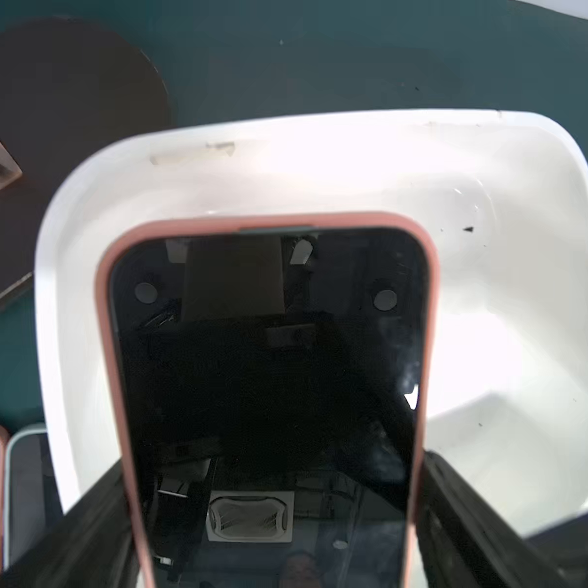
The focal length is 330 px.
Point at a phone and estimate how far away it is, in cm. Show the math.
Position in the image: (265, 321)
Edges: (112, 400), (424, 400)
Size in the image = 424 - 112 = 312 px
Actual size: about 7.3 cm
Distance from the camera = focal length * actual size / size in the image = 330 * 7.3 / 312 = 7.7 cm
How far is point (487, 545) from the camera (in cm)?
6.2
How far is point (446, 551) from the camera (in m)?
0.077
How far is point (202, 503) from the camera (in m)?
0.080
